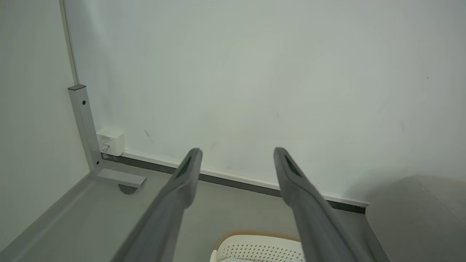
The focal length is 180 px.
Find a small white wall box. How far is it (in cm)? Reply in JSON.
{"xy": [111, 141], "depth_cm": 69.3}
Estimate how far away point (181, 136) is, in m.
0.709
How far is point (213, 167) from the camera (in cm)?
77.3
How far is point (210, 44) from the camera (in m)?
0.536
